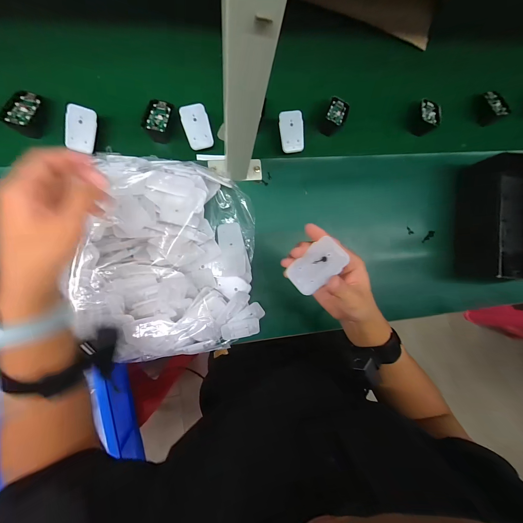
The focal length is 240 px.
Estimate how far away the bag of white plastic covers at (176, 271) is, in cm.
39.9
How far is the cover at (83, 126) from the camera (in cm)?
39.6
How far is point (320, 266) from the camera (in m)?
0.283
